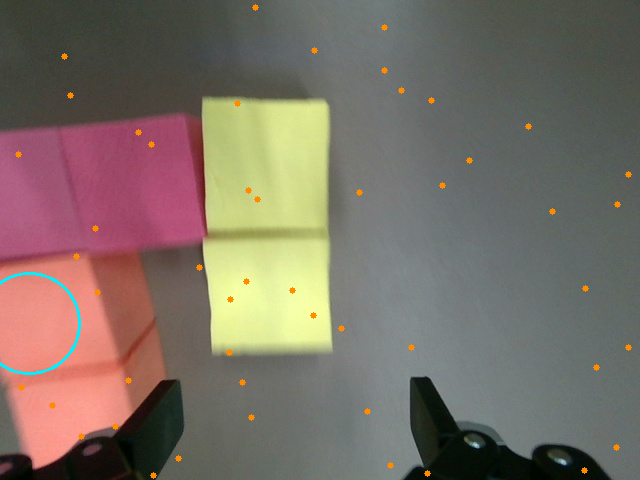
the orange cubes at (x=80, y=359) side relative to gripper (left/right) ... Left
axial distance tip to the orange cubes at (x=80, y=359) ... 37 millimetres
